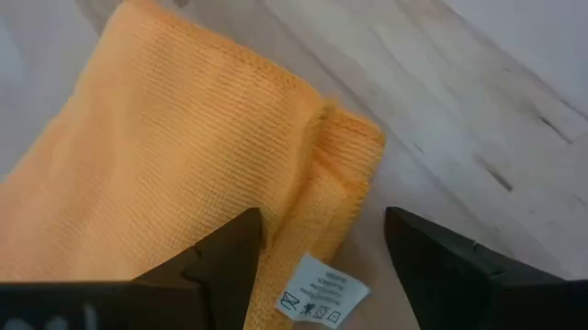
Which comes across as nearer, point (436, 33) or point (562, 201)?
point (562, 201)

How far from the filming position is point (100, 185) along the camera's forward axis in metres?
0.127

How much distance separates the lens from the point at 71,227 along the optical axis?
0.422 ft

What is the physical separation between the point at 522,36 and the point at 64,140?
19.7cm

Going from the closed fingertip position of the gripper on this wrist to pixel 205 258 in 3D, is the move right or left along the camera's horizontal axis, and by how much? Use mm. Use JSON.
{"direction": "left", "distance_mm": 30}

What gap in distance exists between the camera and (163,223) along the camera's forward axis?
112mm

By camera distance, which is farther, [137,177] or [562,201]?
[137,177]

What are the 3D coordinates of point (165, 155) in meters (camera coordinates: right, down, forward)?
(-0.050, -0.004, 0.117)

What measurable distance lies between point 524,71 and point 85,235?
0.610 ft

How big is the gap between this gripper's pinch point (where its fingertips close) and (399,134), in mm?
43

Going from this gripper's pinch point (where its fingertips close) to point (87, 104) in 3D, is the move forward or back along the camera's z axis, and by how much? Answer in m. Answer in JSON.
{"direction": "forward", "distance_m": 0.024}

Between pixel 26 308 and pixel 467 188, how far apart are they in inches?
4.62

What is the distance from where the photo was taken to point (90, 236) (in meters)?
0.125

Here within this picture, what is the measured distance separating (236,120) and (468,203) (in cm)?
8.7

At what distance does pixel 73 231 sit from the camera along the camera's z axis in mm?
128

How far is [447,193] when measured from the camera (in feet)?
0.350

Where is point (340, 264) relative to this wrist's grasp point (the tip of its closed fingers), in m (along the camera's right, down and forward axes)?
(0.006, 0.018, 0.001)

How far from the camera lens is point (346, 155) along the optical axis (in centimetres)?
10.6

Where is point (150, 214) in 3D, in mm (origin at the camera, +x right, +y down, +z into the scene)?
(-56, 18, 115)

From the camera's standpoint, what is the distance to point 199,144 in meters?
0.111

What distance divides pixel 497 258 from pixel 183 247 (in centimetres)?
9.7

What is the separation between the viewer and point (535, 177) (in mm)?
102

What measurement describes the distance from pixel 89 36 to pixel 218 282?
16.3 cm

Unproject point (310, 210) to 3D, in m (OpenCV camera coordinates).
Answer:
(0.005, 0.015, 0.104)
